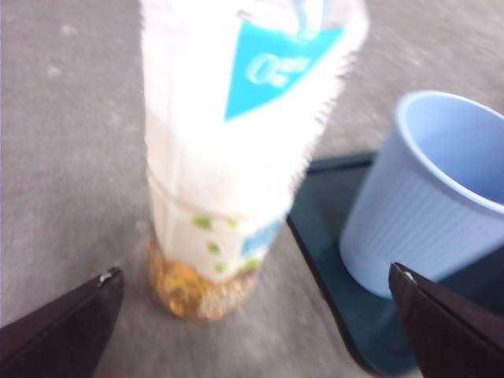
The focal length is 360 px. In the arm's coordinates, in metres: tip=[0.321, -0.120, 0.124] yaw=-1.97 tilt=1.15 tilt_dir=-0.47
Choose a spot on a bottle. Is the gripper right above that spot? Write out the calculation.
Bottle: at (244, 75)
Going straight down, the gripper lands at: (231, 371)
Error right in the image: about -0.015 m (measured parallel to the ground, though from here the point appears right of the landing spot)
Error up in the image: about 0.017 m
Image right, in the arm's axes = (cos(yaw), sin(yaw)) = (cos(-1.97), sin(-1.97)) = (-0.389, -0.921)
Image up, in the arm's axes = (-sin(yaw), cos(yaw)) = (0.921, -0.389)
Move = error right * image right + error up * image up = -0.015 * (-0.389, -0.921) + 0.017 * (0.921, -0.389) = (0.021, 0.007) m
New position = tip + move = (0.321, -0.120) + (0.021, 0.007) = (0.342, -0.113) m
Distance to move = sqrt(0.021^2 + 0.007^2) = 0.022 m
Lined up (within 0.02 m)? 0.022 >= 0.02, so no
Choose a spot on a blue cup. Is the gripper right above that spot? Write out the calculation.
Blue cup: at (428, 212)
Going straight down, the gripper lands at: (231, 371)
Error right in the image: about 0.078 m
Error up in the image: about 0.042 m
Image right, in the arm's axes = (cos(yaw), sin(yaw)) = (cos(-1.97), sin(-1.97)) = (-0.389, -0.921)
Image up, in the arm's axes = (-sin(yaw), cos(yaw)) = (0.921, -0.389)
Move = error right * image right + error up * image up = 0.078 * (-0.389, -0.921) + 0.042 * (0.921, -0.389) = (0.008, -0.088) m
New position = tip + move = (0.321, -0.120) + (0.008, -0.088) = (0.329, -0.208) m
Distance to move = sqrt(0.008^2 + (-0.088)^2) = 0.088 m
Lined up (within 0.02 m)? 0.088 >= 0.02, so no
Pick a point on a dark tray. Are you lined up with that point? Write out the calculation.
Dark tray: at (366, 318)
Going straight down, the gripper lands at: (231, 371)
Error right in the image: about 0.080 m
Error up in the image: about 0.033 m
Image right, in the arm's axes = (cos(yaw), sin(yaw)) = (cos(-1.97), sin(-1.97)) = (-0.389, -0.921)
Image up, in the arm's axes = (-sin(yaw), cos(yaw)) = (0.921, -0.389)
Move = error right * image right + error up * image up = 0.080 * (-0.389, -0.921) + 0.033 * (0.921, -0.389) = (-0.001, -0.087) m
New position = tip + move = (0.321, -0.120) + (-0.001, -0.087) = (0.320, -0.207) m
Distance to move = sqrt((-0.001)^2 + (-0.087)^2) = 0.087 m
Lined up (within 0.02 m)? 0.087 >= 0.02, so no
